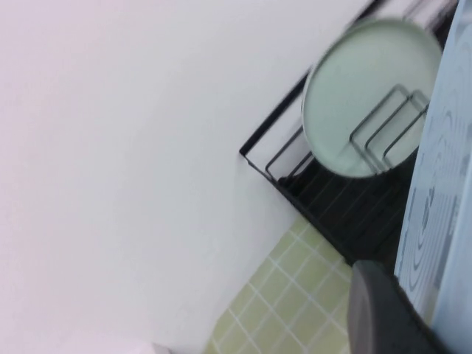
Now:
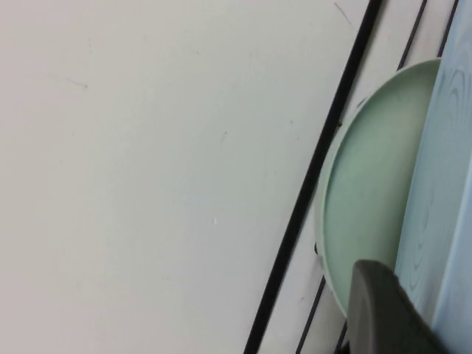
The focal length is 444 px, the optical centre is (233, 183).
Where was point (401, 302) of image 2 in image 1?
on the gripper
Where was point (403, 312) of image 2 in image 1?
on the gripper
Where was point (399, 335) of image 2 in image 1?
on the gripper
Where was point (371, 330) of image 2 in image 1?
on the gripper
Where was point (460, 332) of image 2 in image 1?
on the gripper
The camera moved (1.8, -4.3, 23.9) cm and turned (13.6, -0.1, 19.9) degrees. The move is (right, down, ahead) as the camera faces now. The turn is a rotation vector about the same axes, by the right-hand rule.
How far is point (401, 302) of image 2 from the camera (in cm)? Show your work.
Same point in image 1: it moves with the camera, so can't triangulate
Estimated depth ~ 9.0 cm
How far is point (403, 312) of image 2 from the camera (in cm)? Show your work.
Same point in image 1: it moves with the camera, so can't triangulate
Estimated depth ~ 8.6 cm
